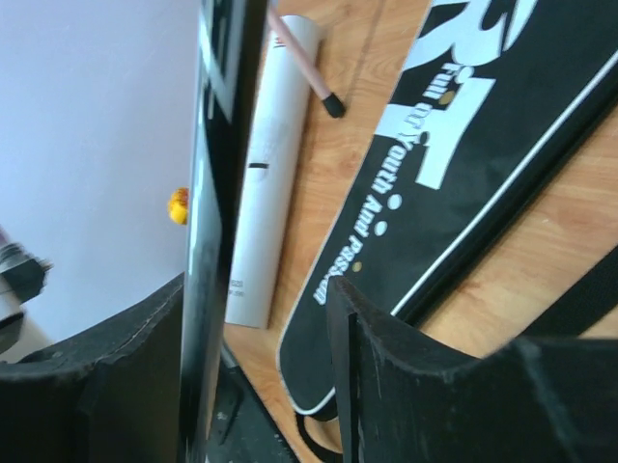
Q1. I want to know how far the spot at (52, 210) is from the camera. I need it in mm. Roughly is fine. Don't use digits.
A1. Six hundred ninety-six millimetres.

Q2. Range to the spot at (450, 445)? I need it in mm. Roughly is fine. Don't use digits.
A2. Forty-four millimetres.

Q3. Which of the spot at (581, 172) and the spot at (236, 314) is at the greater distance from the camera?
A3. The spot at (236, 314).

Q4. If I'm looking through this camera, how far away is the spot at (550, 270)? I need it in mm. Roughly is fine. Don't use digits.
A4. Two hundred thirty-seven millimetres.

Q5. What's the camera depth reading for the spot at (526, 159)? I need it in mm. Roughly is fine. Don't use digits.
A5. Two hundred fifty millimetres.

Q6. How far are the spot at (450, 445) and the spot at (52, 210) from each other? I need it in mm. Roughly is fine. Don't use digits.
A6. Eight hundred three millimetres.

